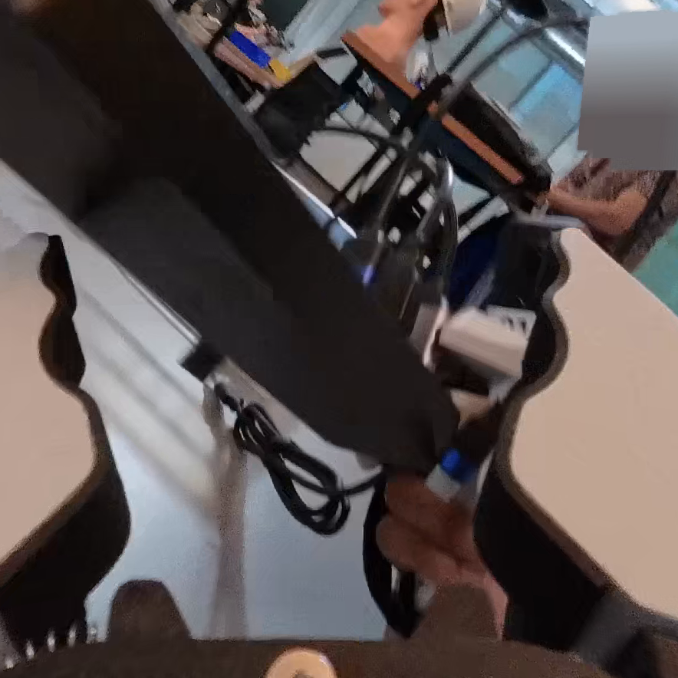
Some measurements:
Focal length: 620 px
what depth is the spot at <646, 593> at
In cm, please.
I'd estimate 6.6 centimeters.
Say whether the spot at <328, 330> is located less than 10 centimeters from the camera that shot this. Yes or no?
No
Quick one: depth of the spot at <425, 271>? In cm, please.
20.8 centimeters from the camera.
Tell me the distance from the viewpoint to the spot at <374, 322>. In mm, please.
Looks like 150 millimeters.
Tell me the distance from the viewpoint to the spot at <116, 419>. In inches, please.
Estimated at 12.2 inches.
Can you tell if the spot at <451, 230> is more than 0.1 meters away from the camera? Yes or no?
Yes
